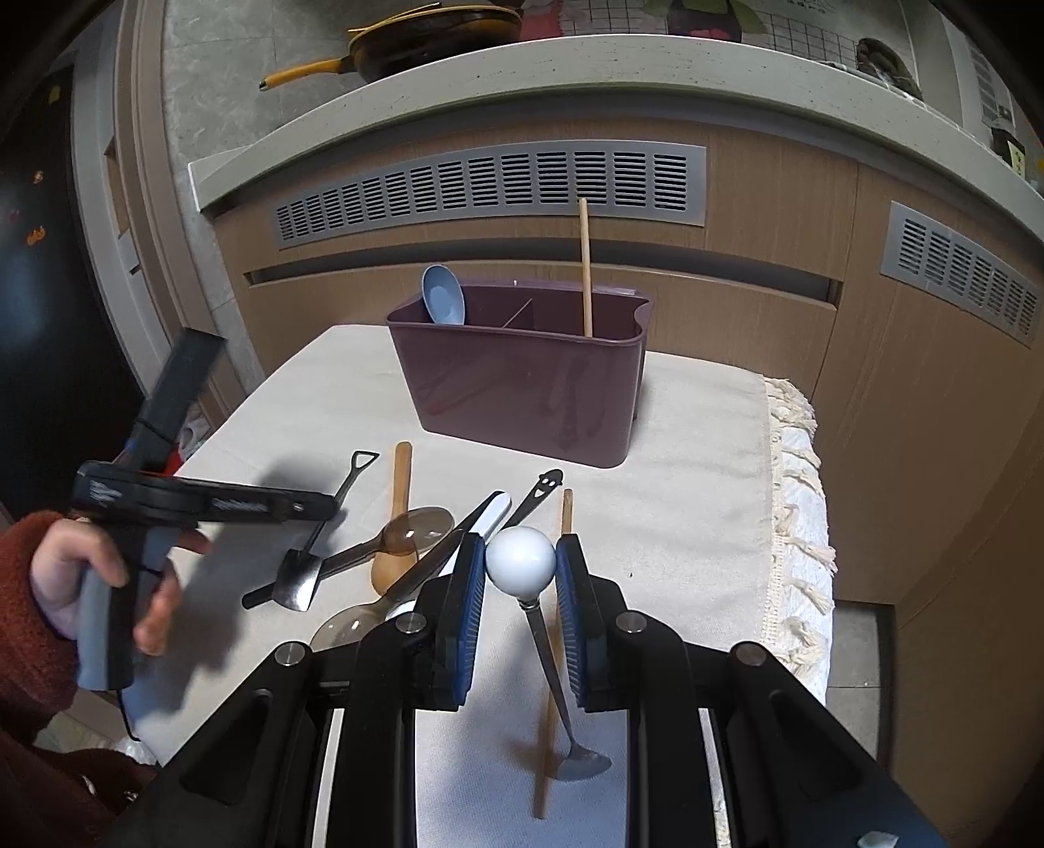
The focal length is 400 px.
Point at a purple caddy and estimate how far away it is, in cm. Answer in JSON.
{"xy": [522, 385], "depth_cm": 26.5}
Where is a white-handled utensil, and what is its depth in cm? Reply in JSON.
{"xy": [493, 512], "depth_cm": 26.0}
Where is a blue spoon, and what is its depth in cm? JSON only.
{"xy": [444, 303], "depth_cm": 31.4}
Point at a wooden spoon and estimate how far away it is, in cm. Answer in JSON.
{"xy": [402, 483], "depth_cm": 29.2}
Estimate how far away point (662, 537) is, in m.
0.23
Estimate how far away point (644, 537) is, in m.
0.24
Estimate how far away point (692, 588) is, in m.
0.20
